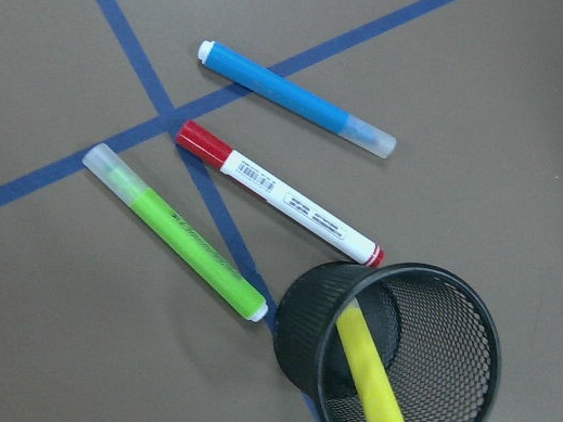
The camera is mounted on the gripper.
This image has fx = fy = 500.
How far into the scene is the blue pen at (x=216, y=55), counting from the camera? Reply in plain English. Maybe 29.3 centimeters.
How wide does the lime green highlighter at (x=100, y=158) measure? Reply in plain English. Somewhere near 1.5 centimeters.
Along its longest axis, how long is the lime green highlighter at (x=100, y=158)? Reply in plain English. About 13.1 centimeters, I think.
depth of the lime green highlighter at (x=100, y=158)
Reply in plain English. Around 27.2 centimeters.
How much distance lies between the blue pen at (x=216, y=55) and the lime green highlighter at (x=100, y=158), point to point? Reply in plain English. 8.7 centimeters
